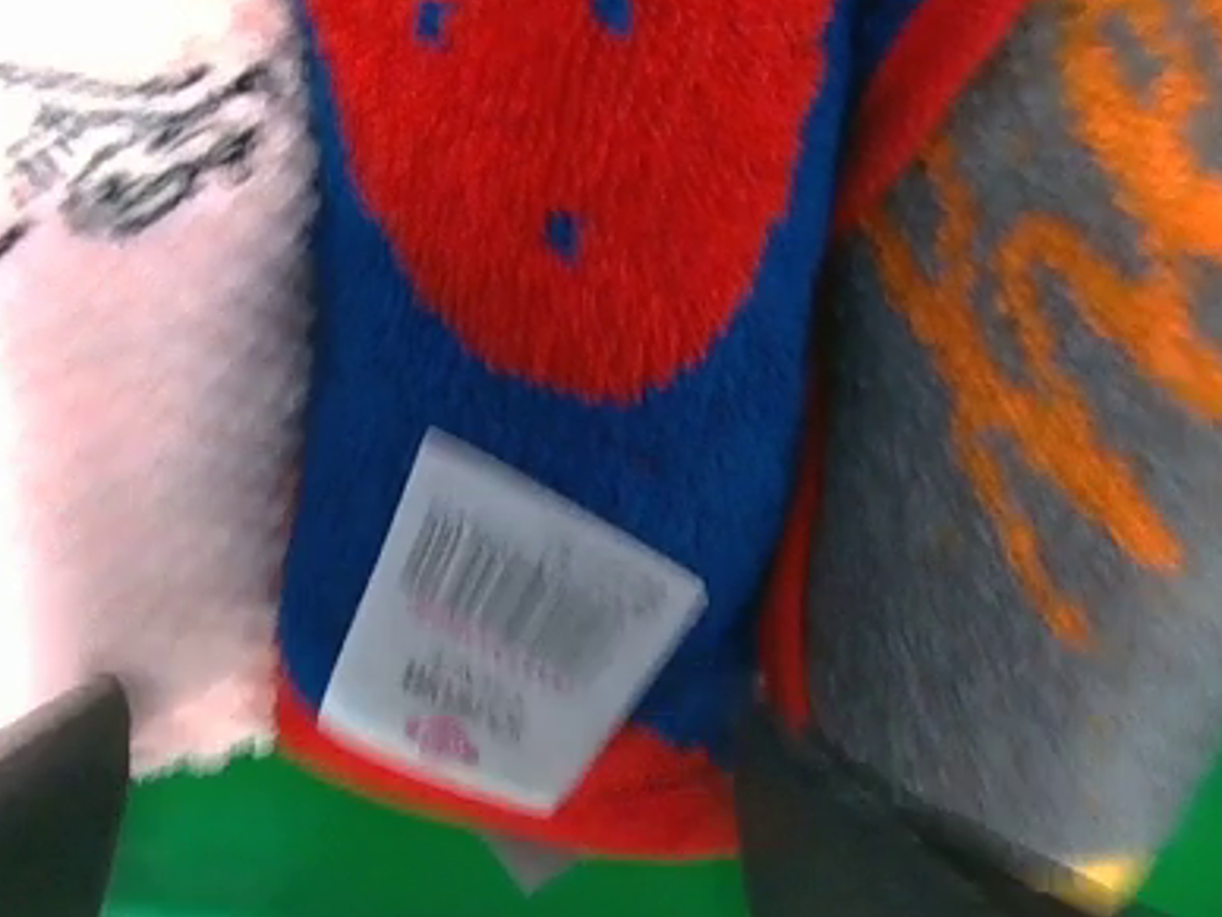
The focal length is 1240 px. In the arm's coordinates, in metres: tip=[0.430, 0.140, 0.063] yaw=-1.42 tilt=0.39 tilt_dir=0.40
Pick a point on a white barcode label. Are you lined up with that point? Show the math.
White barcode label: pixel (514, 628)
Spot straight below the gripper: (428, 718)
Gap right in the image ≈ 0.011 m
Gap up in the image ≈ 0.019 m
Image right, in the arm's axes = (cos(yaw), sin(yaw)) = (cos(-1.42), sin(-1.42)) = (0.150, -0.989)
Image up, in the arm's axes = (-sin(yaw), cos(yaw)) = (0.989, 0.150)
Move = gap right · image right + gap up · image up = 0.011 · (0.150, -0.989) + 0.019 · (0.989, 0.150) = (0.020, -0.008) m
New position = tip + move = (0.430, 0.140) + (0.020, -0.008) = (0.450, 0.132) m
Length of the move = √(0.020² + (-0.008)²) = 0.022 m
Lined up (within 0.02 m)? 0.022 ≥ 0.02, so no
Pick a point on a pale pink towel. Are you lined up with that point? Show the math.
Pale pink towel: pixel (36, 61)
Spot straight below the gripper: (428, 718)
Gap right in the image ≈ -0.032 m
Gap up in the image ≈ 0.075 m
Image right, in the arm's axes = (cos(yaw), sin(yaw)) = (cos(-1.42), sin(-1.42)) = (0.150, -0.989)
Image up, in the arm's axes = (-sin(yaw), cos(yaw)) = (0.989, 0.150)
Move = gap right · image right + gap up · image up = -0.032 · (0.150, -0.989) + 0.075 · (0.989, 0.150) = (0.069, 0.043) m
New position = tip + move = (0.430, 0.140) + (0.069, 0.043) = (0.499, 0.183) m
Length of the move = √(0.069² + 0.043²) = 0.081 m
Lined up (within 0.02 m)? 0.081 ≥ 0.02, so no
